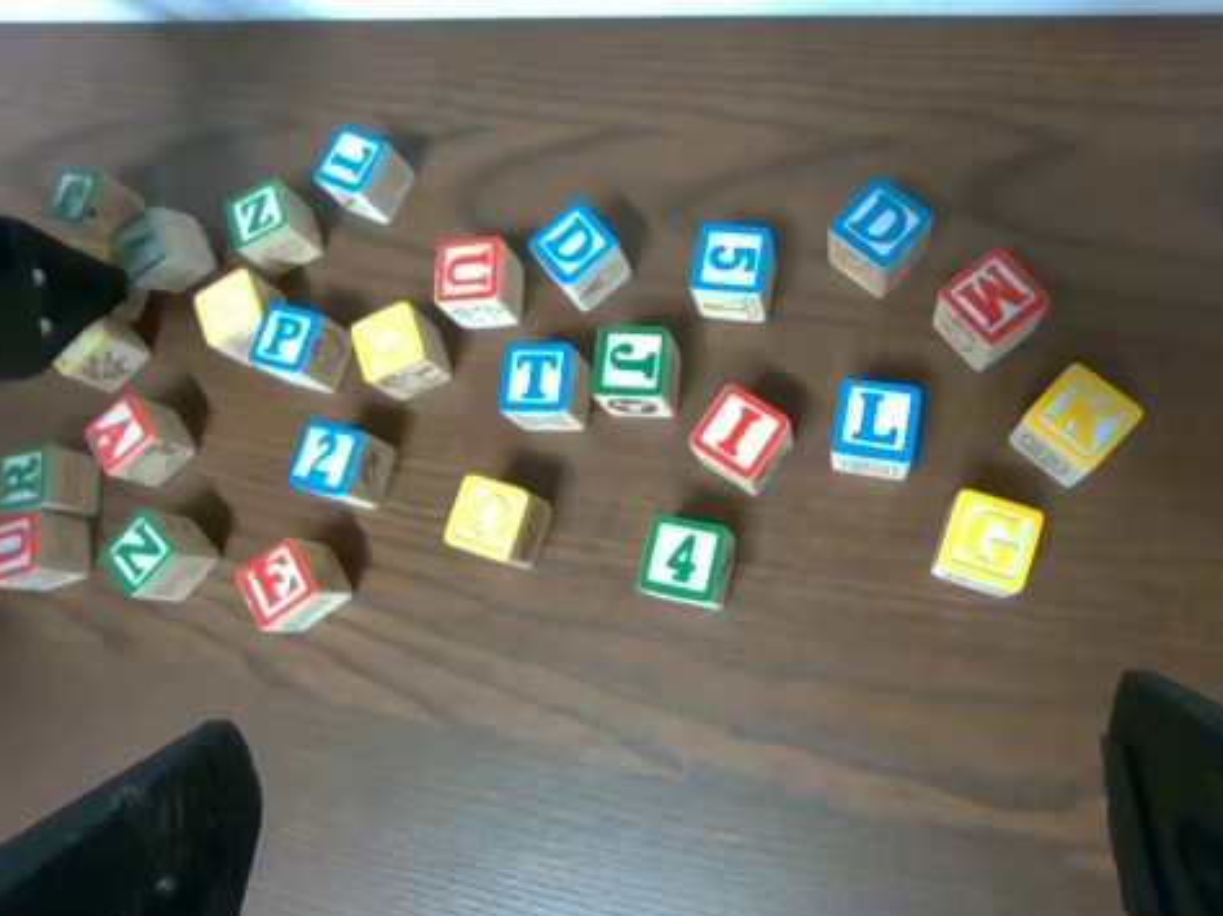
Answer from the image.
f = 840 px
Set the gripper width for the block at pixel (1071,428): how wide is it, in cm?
about 3.7 centimeters
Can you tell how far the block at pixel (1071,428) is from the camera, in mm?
about 302 millimeters
